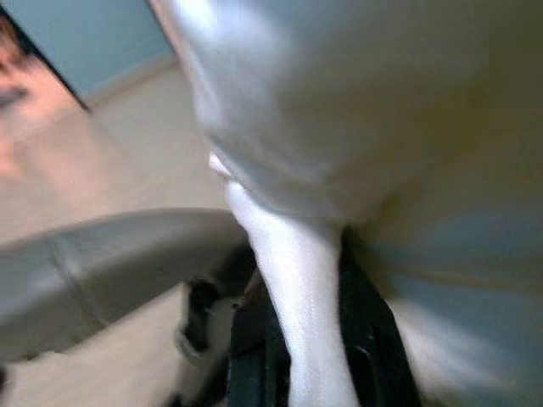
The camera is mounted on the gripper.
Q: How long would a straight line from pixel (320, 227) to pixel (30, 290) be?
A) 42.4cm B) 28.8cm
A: B) 28.8cm
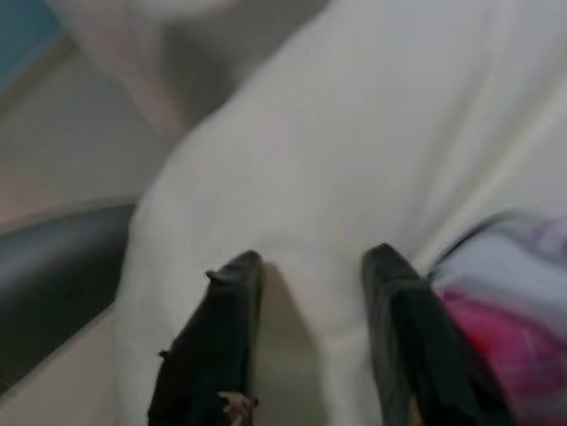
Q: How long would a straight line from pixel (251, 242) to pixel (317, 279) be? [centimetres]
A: 2.3cm
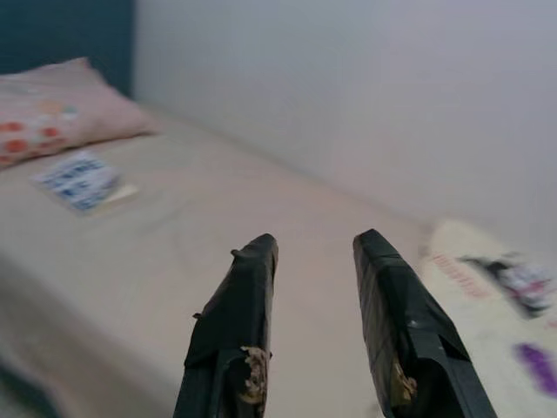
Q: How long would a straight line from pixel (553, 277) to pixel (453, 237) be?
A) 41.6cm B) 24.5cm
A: B) 24.5cm
